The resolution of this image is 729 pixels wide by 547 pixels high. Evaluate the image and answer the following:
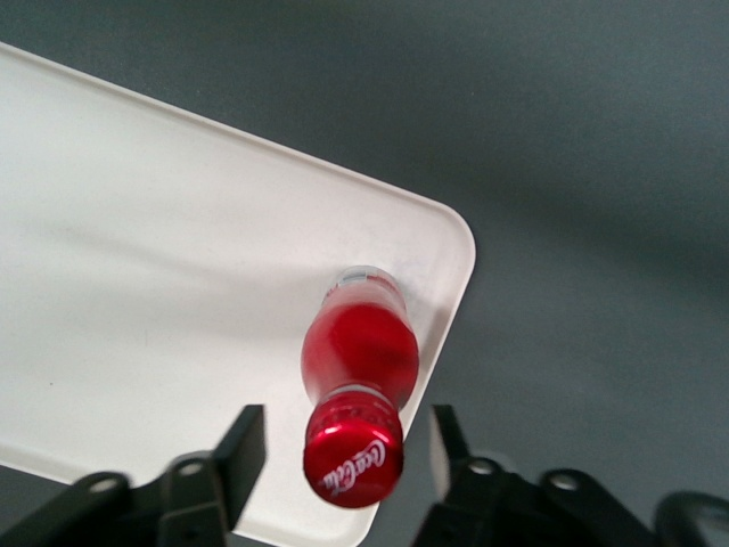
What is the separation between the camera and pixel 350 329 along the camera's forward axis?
173mm

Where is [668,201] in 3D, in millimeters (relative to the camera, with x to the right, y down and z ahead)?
(203, -50, 296)

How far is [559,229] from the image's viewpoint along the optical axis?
11.65 inches

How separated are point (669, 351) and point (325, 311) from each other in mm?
263

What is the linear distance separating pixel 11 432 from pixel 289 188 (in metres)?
0.26

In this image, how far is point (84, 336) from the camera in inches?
11.64

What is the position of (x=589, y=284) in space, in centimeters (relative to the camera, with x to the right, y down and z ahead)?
(15.2, 0.7, 30.2)

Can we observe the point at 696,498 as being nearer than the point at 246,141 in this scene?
Yes

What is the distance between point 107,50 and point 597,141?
317 millimetres

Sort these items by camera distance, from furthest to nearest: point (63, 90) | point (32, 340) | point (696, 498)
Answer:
1. point (32, 340)
2. point (63, 90)
3. point (696, 498)

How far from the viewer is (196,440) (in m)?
0.31

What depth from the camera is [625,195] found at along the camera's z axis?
29.4cm

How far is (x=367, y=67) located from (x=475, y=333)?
189 millimetres

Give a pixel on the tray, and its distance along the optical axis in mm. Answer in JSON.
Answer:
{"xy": [172, 228], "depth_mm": 287}

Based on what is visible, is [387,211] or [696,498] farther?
[387,211]

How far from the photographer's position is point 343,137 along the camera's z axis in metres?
0.28

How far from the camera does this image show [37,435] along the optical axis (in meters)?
0.30

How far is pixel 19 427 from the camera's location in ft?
1.00

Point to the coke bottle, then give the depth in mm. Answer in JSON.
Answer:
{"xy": [359, 354], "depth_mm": 162}
